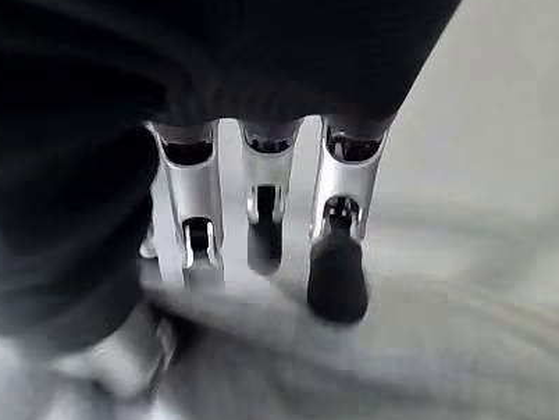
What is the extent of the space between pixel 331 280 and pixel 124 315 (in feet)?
0.198

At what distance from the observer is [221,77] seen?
0.238ft

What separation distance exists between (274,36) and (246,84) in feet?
0.039

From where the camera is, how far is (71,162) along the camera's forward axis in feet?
0.201

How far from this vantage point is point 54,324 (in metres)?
0.083

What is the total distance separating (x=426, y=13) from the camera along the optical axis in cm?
6.8

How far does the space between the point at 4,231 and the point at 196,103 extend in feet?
0.124

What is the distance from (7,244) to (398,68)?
0.070 meters

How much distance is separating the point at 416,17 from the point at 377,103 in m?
0.024

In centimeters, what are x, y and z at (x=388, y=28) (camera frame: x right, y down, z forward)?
(1.6, -2.7, 7.0)

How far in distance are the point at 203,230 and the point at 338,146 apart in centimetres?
5.6

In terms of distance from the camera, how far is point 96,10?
0.165 feet

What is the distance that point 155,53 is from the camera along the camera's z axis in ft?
0.199

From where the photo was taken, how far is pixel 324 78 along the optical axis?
79 millimetres

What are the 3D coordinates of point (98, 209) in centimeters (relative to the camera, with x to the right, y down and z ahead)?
(-2.9, 0.0, 6.8)

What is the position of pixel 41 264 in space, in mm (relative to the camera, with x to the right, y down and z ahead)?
(-39, 9, 69)

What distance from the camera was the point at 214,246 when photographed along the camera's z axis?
15.4 centimetres

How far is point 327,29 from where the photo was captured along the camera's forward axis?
0.222ft
